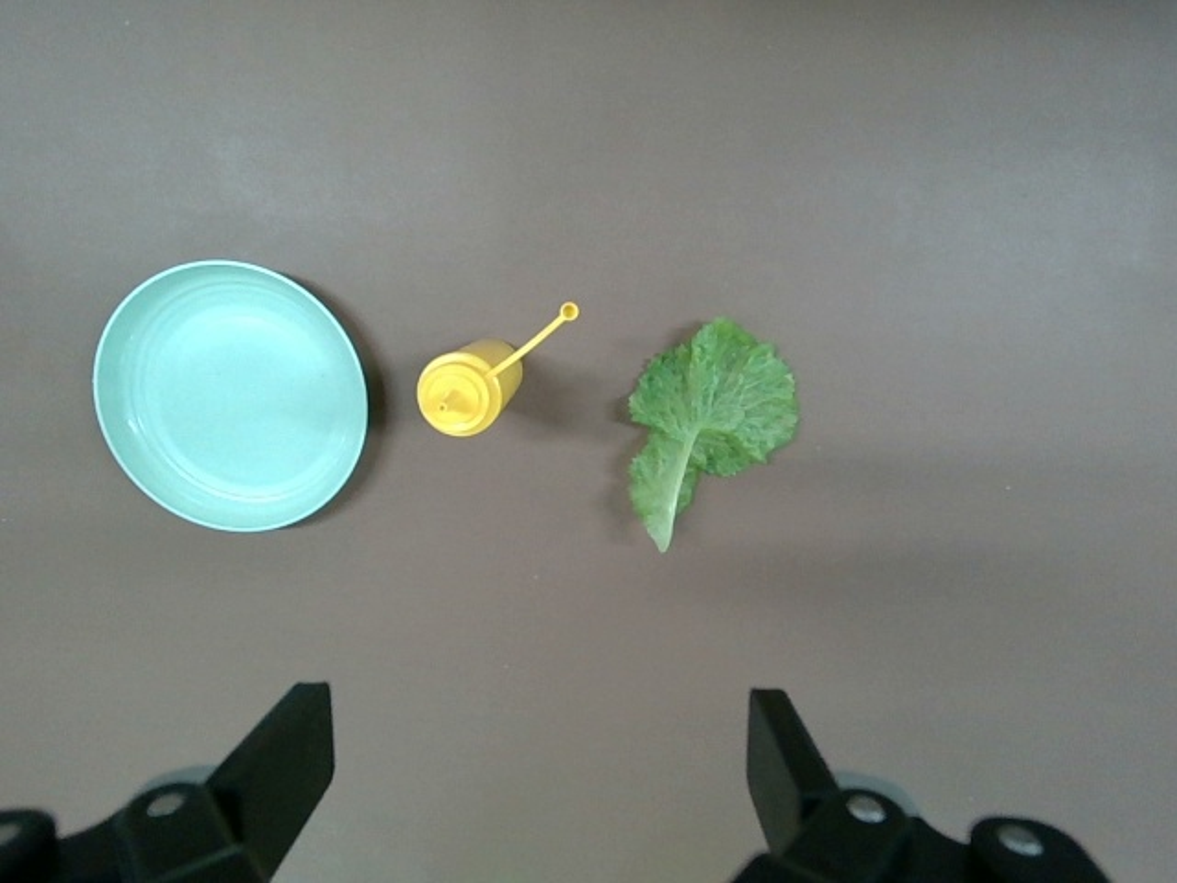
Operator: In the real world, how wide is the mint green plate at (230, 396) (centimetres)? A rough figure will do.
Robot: Looks like 20 centimetres.
